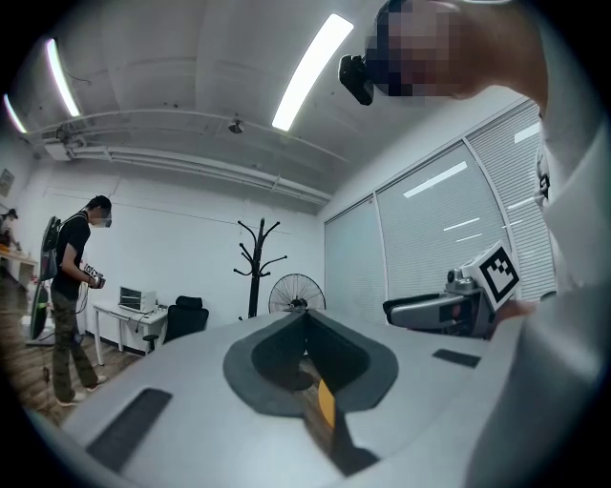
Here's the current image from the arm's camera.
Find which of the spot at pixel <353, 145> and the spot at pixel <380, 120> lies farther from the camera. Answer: the spot at pixel <353, 145>
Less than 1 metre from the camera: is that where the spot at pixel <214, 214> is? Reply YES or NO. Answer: NO
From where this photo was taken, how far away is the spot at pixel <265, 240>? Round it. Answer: 2.3 metres
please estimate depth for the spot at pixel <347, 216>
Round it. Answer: 2.0 metres
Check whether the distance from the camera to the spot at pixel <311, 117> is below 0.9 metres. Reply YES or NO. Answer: NO
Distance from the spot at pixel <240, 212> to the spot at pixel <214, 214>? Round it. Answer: 0.4 metres
